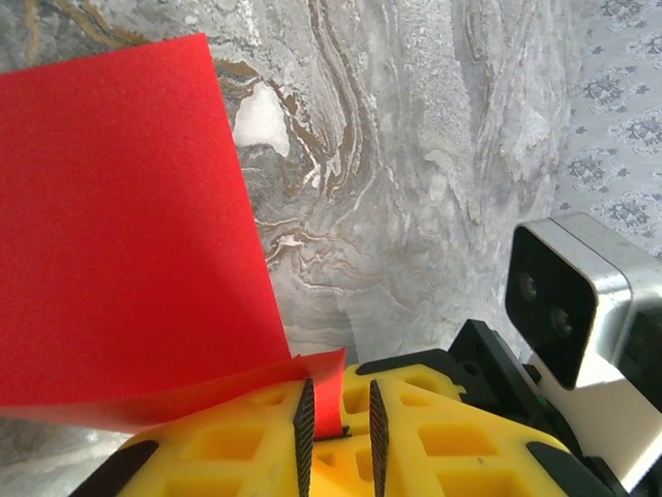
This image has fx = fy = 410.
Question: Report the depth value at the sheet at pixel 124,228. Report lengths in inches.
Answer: Roughly 2.7 in.

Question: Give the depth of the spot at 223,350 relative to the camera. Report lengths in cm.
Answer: Roughly 9.6 cm.

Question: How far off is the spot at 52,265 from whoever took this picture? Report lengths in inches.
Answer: Roughly 2.5 in.

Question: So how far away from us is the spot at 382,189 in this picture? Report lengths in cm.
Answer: Roughly 17.1 cm.

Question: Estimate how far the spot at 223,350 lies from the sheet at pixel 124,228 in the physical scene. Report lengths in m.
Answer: Roughly 0.039 m.

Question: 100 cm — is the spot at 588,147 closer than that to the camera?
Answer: Yes.

